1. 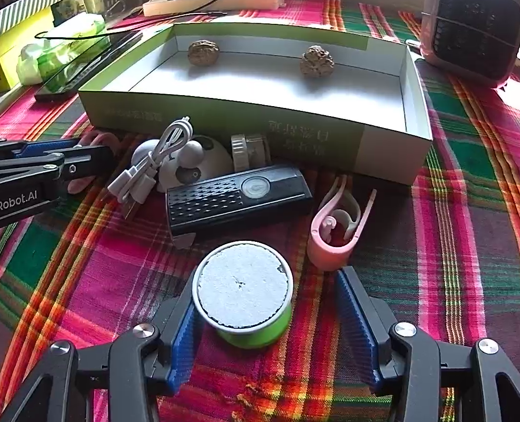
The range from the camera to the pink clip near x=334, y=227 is 12.6 centimeters.
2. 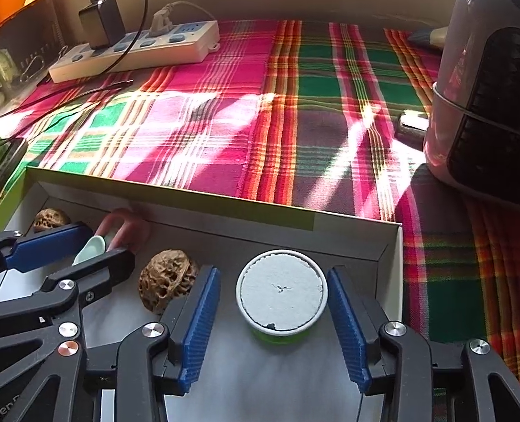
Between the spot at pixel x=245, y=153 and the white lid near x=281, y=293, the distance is 11.4 centimeters.
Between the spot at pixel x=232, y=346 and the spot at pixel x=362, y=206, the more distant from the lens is the spot at pixel x=362, y=206.
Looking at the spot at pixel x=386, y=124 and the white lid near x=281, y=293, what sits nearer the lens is the white lid near x=281, y=293.
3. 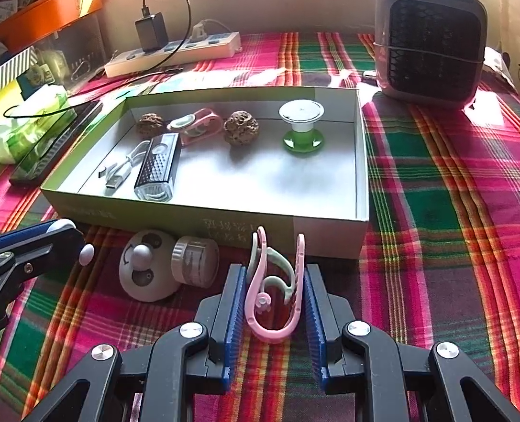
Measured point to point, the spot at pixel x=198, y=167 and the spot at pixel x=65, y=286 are 14.1 centimeters apart.
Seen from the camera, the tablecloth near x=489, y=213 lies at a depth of 16.6 centimeters.
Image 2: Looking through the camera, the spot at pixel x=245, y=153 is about 19.4 centimeters away.
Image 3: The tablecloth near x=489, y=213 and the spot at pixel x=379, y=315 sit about 11.8 centimeters from each other.
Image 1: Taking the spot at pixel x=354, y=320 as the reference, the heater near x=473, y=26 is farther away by 10.4 centimeters.
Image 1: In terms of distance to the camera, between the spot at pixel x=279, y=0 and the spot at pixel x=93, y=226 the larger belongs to the spot at pixel x=279, y=0.
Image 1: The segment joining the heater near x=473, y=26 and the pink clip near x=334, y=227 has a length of 27.1 centimeters.
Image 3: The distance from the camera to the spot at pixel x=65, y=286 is 17.2 centimeters.
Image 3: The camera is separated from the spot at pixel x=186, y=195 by 21.3 centimeters.
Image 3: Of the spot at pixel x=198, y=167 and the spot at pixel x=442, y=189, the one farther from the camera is the spot at pixel x=198, y=167.
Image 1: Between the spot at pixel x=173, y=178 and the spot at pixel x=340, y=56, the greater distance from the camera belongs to the spot at pixel x=340, y=56.
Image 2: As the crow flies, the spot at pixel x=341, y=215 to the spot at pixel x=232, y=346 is 7.6 centimeters.
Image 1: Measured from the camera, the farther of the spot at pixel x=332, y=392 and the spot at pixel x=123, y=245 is the spot at pixel x=123, y=245.
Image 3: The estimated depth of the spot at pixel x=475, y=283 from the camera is 13.7 centimeters.
